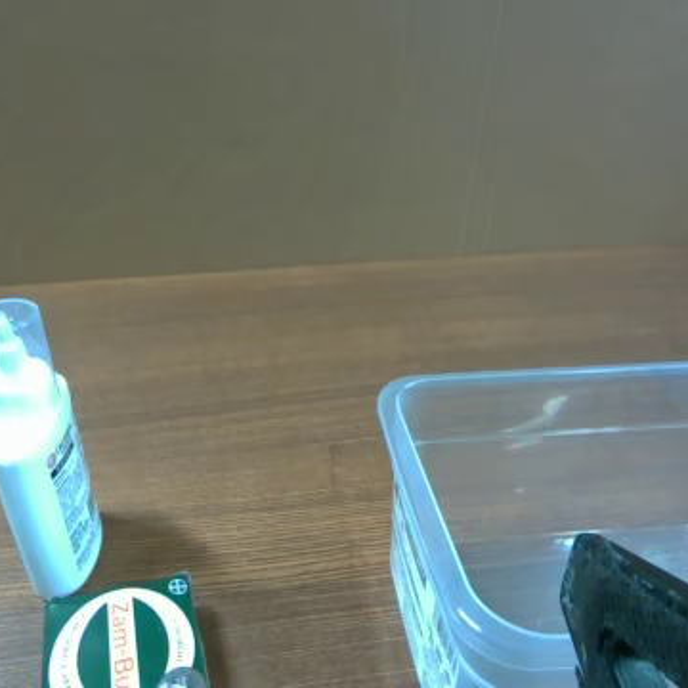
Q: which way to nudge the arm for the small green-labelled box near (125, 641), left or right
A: left
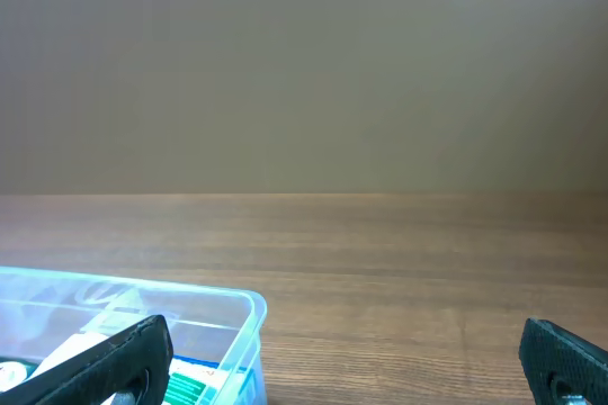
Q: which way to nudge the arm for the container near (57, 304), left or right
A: left
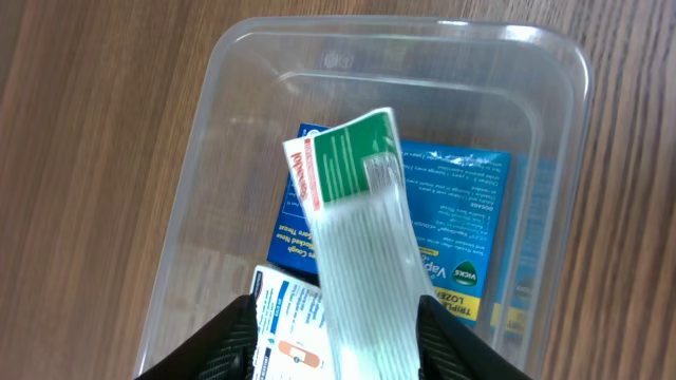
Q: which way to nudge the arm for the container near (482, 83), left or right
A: right
